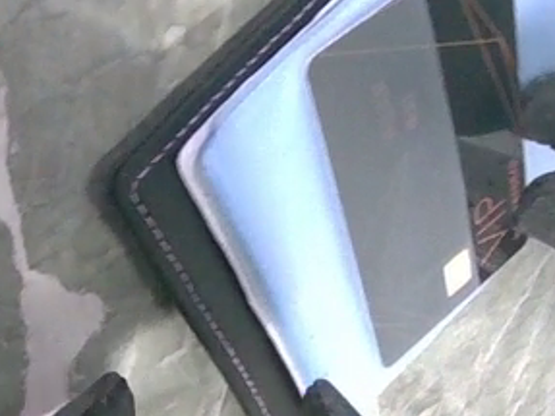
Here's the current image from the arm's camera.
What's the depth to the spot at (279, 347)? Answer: 171 millimetres
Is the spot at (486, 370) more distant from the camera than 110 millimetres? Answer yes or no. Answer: yes
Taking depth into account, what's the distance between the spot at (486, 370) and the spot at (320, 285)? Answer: 107 millimetres
